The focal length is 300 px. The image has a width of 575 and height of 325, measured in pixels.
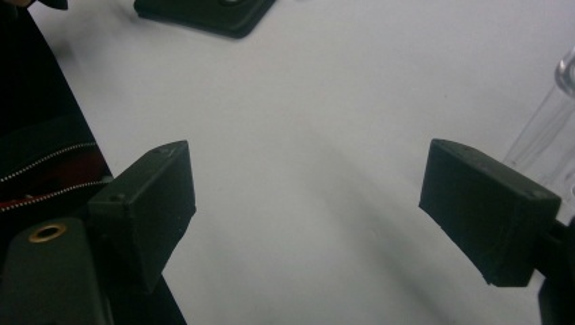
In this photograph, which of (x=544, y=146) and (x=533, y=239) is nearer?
(x=533, y=239)

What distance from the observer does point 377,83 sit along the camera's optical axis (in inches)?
7.22

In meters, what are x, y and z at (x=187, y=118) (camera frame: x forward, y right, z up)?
(0.223, -0.075, 0.033)

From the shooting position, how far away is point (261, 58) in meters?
0.23

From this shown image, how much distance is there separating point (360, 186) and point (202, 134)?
0.384ft

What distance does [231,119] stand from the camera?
0.685 ft

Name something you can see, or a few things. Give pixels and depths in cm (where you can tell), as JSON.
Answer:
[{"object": "black case", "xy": [204, 14], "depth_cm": 26.0}, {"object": "clear package", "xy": [549, 122]}]

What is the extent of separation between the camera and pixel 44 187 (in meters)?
0.24

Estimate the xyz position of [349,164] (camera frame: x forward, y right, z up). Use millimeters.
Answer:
(165, 35, -1)

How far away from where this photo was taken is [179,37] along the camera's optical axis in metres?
0.28

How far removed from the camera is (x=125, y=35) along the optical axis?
1.016 feet

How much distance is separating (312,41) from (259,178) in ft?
0.37

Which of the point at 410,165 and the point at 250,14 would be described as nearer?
the point at 410,165

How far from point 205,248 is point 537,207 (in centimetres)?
15.2

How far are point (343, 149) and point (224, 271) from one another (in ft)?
0.31

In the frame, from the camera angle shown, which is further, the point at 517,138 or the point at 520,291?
the point at 517,138

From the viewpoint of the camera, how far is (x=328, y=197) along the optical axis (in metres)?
0.16

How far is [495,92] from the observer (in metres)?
0.16
